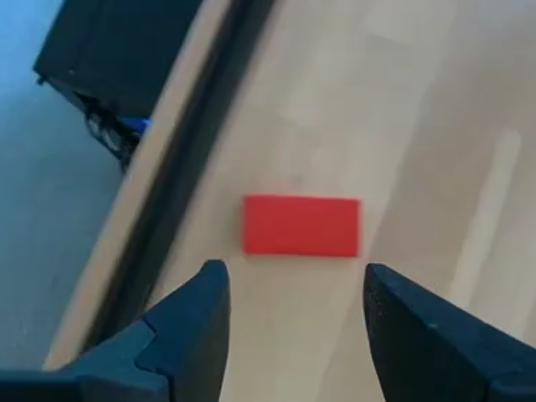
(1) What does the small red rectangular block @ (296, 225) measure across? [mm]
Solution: Best guess: 29 mm.
